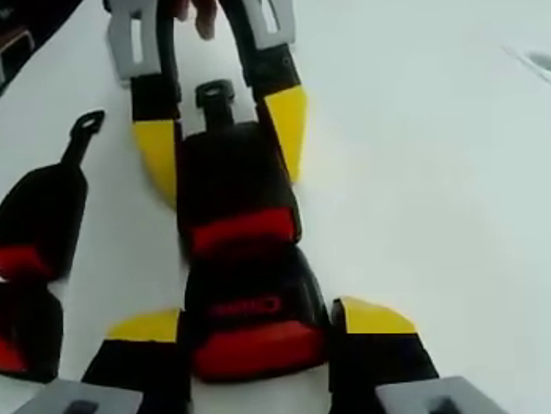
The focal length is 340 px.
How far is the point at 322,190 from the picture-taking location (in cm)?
17.6

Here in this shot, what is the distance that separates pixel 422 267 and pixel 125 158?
0.191 metres

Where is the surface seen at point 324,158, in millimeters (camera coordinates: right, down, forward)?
(28, -27, 190)

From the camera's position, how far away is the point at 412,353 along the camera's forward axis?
0.079 m

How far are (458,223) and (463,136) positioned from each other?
7.0 centimetres

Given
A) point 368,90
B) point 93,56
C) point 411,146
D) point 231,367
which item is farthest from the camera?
point 93,56

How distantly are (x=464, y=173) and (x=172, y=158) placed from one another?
0.530ft

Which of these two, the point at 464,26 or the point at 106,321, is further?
the point at 464,26

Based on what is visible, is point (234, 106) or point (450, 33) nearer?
point (234, 106)

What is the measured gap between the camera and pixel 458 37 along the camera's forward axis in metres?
0.276

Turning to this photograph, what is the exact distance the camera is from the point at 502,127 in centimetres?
19.0

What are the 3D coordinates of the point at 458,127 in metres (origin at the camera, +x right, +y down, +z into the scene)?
(0.123, -0.049, 0.194)

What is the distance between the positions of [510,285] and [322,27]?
0.292m

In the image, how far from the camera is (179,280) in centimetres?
15.1

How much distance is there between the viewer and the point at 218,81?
0.242 meters

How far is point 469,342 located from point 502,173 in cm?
10.6

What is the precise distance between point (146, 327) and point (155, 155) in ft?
0.309

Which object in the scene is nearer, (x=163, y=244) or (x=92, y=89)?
(x=163, y=244)

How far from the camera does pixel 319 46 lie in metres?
0.278

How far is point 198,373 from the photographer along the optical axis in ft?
0.361

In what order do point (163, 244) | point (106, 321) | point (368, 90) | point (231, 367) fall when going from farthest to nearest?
point (368, 90) > point (163, 244) > point (106, 321) > point (231, 367)

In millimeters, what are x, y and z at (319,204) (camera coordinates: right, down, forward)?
(23, -1, 170)

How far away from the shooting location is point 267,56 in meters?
0.151
